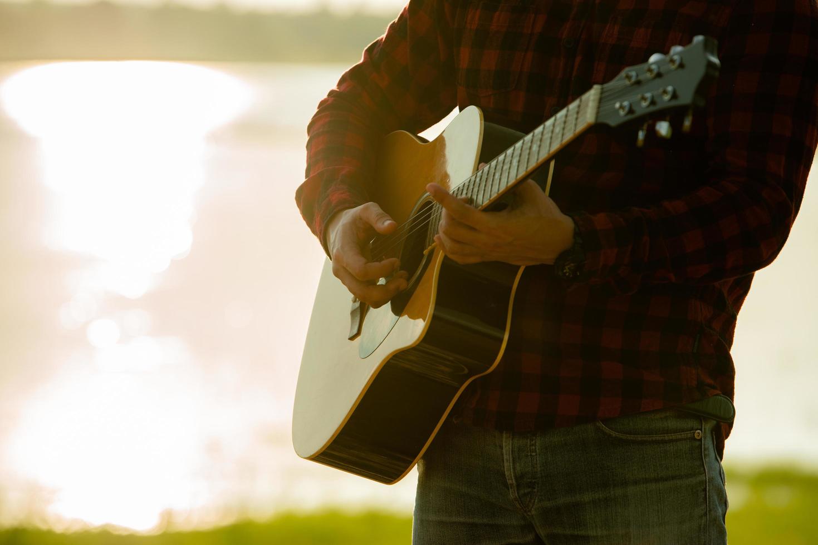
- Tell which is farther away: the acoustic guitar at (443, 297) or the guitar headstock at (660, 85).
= acoustic guitar
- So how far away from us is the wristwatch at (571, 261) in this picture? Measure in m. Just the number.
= 1.442
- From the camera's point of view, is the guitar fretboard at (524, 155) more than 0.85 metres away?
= Yes.
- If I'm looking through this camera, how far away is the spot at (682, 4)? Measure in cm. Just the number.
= 155.0
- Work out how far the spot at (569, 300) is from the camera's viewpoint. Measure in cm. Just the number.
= 157.3
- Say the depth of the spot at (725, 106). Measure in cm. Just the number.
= 150.0
